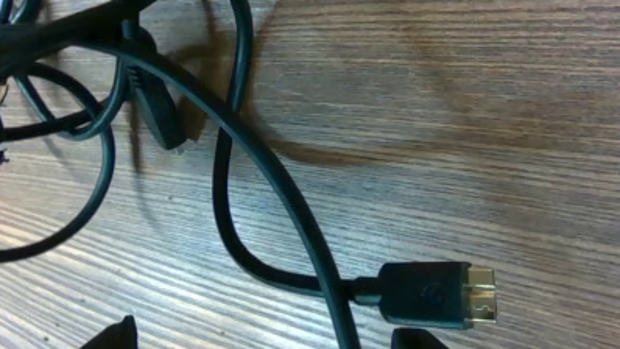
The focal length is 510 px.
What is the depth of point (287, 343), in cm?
21.5
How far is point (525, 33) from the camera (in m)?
0.132
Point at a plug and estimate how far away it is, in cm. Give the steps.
Pixel: (429, 293)
Opposite edges: (352, 295), (494, 295)
Size in the image = 494 - 352 = 142 px
Physical size ≈ 3.4 cm
Depth = focal length * physical size / size in the image = 510 * 3.4 / 142 = 12.2 cm
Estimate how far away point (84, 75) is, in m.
0.226
